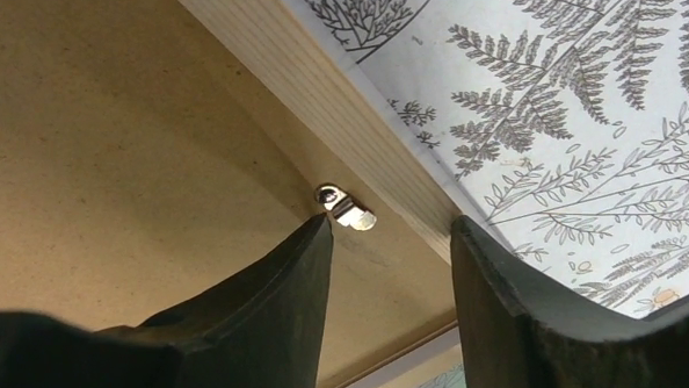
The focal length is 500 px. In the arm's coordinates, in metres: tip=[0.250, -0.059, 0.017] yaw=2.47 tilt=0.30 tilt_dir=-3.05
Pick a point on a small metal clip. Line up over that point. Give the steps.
Small metal clip: pixel (348, 212)
Spot straight below the gripper: (383, 208)
Error right in the picture ~ -0.011 m
Error up in the picture ~ 0.003 m
Picture right, in the arm's axes = (cos(yaw), sin(yaw)) = (cos(2.47), sin(2.47)) = (-0.783, 0.622)
Picture up, in the arm's axes = (-sin(yaw), cos(yaw)) = (-0.622, -0.783)
Move = error right * picture right + error up * picture up = -0.011 * (-0.783, 0.622) + 0.003 * (-0.622, -0.783) = (0.007, -0.009) m
Goal = tip + move = (0.250, -0.059) + (0.007, -0.009) = (0.257, -0.068) m
Distance to move = sqrt(0.007**2 + (-0.009)**2) = 0.011 m
Lined up already (within 0.02 m)? 0.011 < 0.02, so yes
